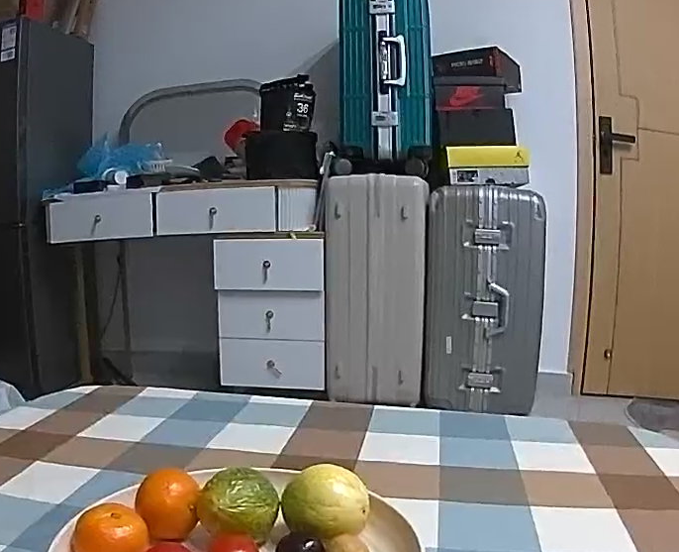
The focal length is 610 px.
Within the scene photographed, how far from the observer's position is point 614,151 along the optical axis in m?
2.119

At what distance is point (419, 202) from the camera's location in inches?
69.52

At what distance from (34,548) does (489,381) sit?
158.5 cm

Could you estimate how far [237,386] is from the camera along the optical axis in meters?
1.934

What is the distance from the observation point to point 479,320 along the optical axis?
1.743 m

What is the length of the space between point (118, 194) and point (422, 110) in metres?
0.994

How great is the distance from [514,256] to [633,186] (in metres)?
0.798

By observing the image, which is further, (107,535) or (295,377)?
(295,377)

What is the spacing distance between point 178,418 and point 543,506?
353 millimetres

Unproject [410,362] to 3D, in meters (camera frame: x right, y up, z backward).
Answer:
(0.214, -0.256, -1.814)

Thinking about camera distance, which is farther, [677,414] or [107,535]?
[677,414]

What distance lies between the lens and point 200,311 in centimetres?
237.3

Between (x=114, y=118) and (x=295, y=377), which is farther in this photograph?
(x=114, y=118)

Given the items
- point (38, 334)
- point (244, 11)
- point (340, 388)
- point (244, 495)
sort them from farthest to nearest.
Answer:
point (244, 11), point (38, 334), point (340, 388), point (244, 495)

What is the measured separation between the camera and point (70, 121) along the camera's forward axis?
2.215 meters

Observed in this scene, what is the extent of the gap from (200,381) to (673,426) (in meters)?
1.745

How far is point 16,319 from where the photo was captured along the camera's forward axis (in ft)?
6.499

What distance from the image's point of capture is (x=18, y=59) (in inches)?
74.06

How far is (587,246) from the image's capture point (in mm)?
2171

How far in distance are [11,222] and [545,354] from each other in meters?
2.033

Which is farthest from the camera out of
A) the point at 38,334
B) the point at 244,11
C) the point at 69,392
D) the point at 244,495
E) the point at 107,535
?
the point at 244,11

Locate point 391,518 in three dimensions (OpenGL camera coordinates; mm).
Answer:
(31, -137, -326)

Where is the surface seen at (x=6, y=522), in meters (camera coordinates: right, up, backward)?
(-0.226, -0.157, -0.340)
